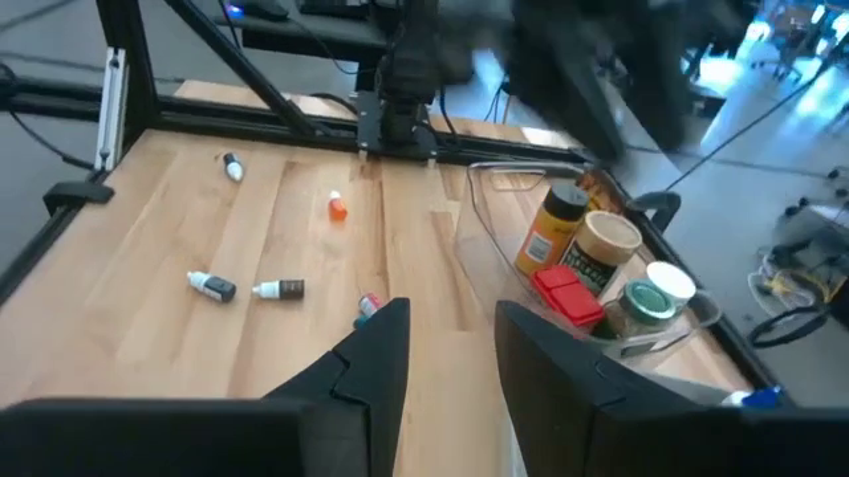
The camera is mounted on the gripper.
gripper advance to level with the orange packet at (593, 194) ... 0.386 meters
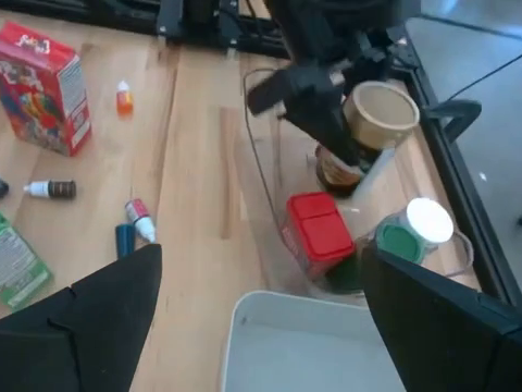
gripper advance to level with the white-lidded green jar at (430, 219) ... 0.191 meters
